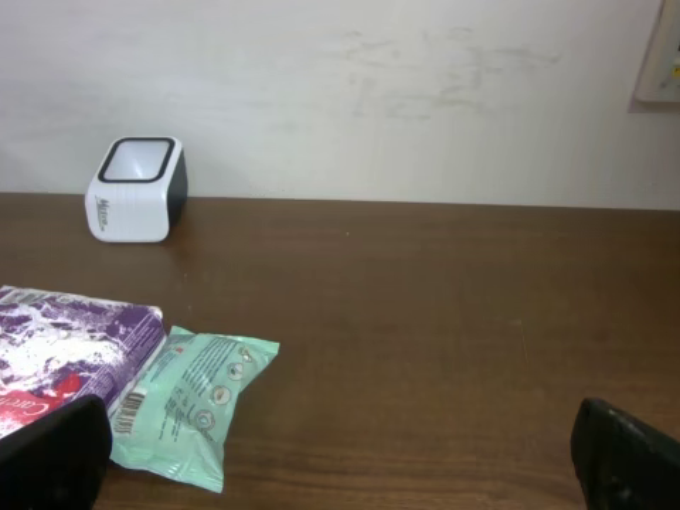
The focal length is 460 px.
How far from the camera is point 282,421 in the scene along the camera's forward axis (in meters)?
0.309

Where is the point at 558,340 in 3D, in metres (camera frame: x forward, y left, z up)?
(0.383, -0.182, -0.071)

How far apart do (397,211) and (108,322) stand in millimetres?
388

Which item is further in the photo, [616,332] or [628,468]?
[616,332]

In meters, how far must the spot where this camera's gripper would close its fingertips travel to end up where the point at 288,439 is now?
0.221

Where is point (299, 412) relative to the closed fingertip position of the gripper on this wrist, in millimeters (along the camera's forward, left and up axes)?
(220, 27, -74)

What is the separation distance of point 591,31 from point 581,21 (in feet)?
0.054

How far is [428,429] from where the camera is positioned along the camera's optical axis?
305 mm

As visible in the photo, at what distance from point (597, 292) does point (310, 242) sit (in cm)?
29.7

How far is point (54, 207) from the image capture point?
60.0 centimetres

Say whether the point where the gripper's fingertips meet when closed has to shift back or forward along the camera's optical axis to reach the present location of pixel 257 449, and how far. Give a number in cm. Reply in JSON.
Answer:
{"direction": "forward", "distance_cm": 19.5}

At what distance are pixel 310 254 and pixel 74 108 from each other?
1.211 feet

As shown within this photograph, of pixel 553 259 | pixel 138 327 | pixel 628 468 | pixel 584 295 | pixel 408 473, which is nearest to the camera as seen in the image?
pixel 628 468

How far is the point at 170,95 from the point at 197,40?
7.7 cm

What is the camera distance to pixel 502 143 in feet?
1.896

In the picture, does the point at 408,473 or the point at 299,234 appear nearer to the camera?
the point at 408,473

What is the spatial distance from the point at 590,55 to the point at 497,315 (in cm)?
33.4

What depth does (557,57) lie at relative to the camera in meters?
0.524

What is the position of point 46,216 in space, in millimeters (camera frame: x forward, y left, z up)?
(578, 375, 50)

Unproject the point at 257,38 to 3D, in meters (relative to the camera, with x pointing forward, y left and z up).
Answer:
(0.530, 0.096, 0.251)

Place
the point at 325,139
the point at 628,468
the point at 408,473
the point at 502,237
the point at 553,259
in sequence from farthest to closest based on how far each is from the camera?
the point at 325,139
the point at 502,237
the point at 553,259
the point at 408,473
the point at 628,468

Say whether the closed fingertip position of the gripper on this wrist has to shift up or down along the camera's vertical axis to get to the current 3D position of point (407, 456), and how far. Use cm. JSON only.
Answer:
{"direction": "down", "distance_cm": 9.1}

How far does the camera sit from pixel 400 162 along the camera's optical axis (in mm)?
596

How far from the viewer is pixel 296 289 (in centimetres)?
44.3

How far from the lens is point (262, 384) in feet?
1.109

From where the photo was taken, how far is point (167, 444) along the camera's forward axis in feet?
0.817
